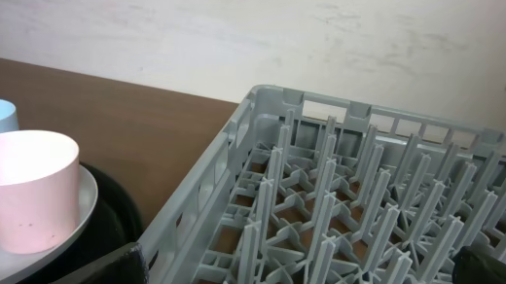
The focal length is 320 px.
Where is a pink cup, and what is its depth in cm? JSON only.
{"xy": [31, 155], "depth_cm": 27.3}
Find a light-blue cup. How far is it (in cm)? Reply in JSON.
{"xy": [5, 117], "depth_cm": 28.1}
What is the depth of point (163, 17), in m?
0.569
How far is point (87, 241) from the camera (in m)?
0.285
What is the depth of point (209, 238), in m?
0.287
